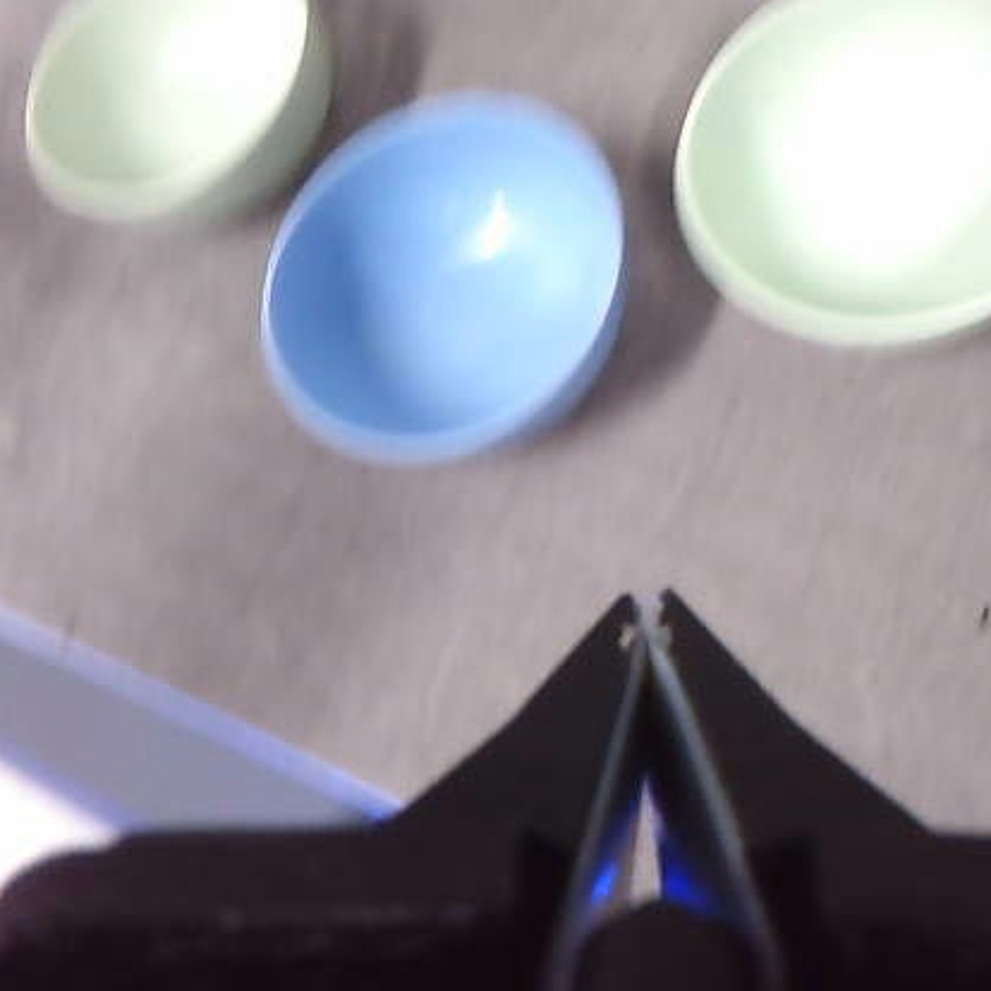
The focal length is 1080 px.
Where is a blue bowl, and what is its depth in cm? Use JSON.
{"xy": [446, 266], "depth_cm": 43.6}
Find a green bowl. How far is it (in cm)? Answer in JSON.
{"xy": [898, 147], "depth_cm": 39.7}
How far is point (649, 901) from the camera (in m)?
0.072
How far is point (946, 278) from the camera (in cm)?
36.5
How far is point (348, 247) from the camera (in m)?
0.420
